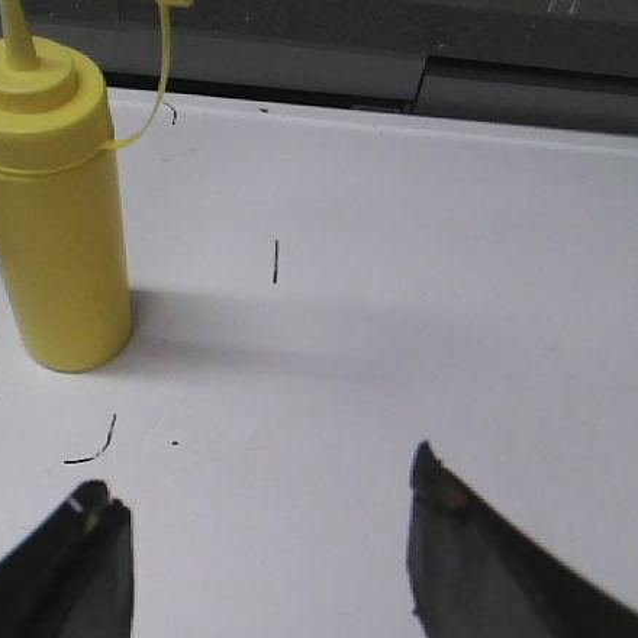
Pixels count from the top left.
Which way should I jog the tool to line it up with the yellow bottle at column 29, row 97, left or right?
Left
How far should I advance the hand so its fingertips are level with the yellow bottle at column 29, row 97?
Around 18.5 centimeters
Do the fingers need to come up or go down in the wrist cam's view to aim at the yellow bottle at column 29, row 97?
Up
